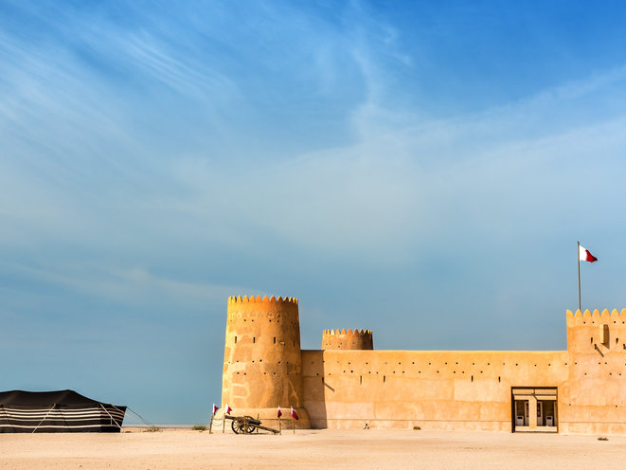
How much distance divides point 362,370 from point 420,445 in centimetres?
1272

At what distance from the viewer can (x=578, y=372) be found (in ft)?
142

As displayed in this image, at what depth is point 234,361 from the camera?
44783 millimetres

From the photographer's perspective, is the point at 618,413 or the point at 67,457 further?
the point at 618,413

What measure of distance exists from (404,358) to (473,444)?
458 inches

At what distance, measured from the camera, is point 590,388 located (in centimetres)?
4314

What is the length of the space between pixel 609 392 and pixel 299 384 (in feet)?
45.3

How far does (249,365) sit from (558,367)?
13.8 m

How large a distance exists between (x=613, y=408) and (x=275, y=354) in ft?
49.4

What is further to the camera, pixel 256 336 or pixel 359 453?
pixel 256 336

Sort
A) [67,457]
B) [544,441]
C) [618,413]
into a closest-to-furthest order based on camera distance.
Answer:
[67,457]
[544,441]
[618,413]

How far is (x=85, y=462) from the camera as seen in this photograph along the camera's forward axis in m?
24.2

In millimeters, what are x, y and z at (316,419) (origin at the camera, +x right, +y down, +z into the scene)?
(174, 8545, 45375)

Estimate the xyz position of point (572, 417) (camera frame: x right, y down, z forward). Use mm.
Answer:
(11361, 7991, 43065)

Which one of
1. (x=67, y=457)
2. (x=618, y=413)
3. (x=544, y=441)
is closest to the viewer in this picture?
(x=67, y=457)

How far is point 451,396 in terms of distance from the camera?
145ft

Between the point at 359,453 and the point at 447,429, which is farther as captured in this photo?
the point at 447,429

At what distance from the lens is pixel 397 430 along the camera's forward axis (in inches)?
1698

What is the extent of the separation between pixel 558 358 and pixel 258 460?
22.1m

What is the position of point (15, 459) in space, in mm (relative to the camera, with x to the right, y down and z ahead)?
(-7841, 5910, 25676)

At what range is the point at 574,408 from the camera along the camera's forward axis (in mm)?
43067

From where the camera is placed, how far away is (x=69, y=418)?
44091 mm

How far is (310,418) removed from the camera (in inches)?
1789
